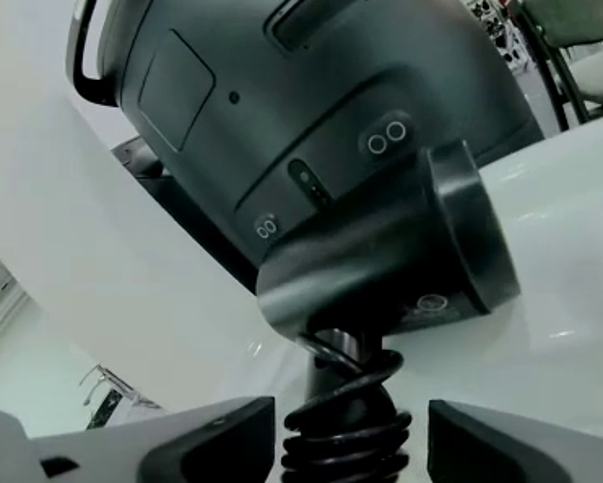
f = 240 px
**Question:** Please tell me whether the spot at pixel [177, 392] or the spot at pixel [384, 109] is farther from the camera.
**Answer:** The spot at pixel [177, 392] sits farther back.

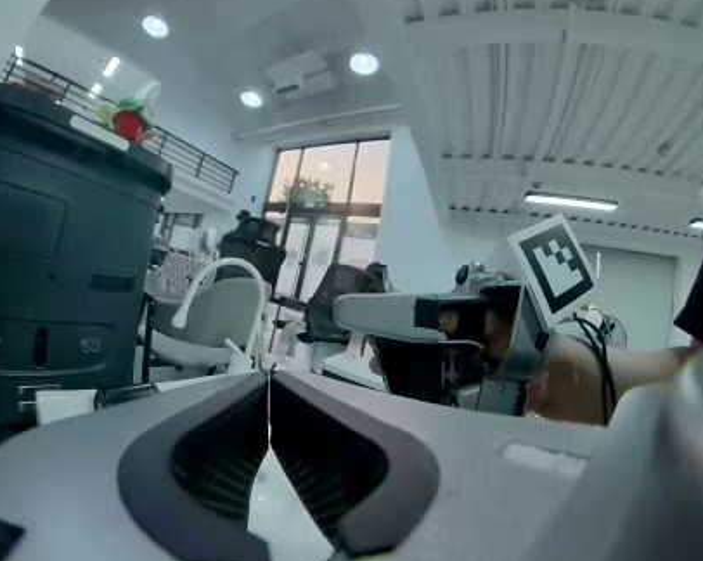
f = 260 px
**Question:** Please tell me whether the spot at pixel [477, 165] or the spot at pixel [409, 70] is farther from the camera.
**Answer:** The spot at pixel [477, 165] sits farther back.

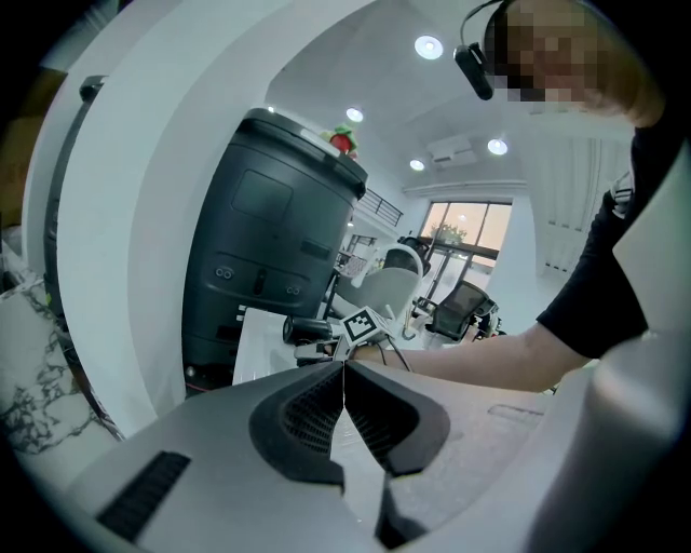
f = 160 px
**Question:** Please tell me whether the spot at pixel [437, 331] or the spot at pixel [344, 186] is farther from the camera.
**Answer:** The spot at pixel [437, 331] sits farther back.

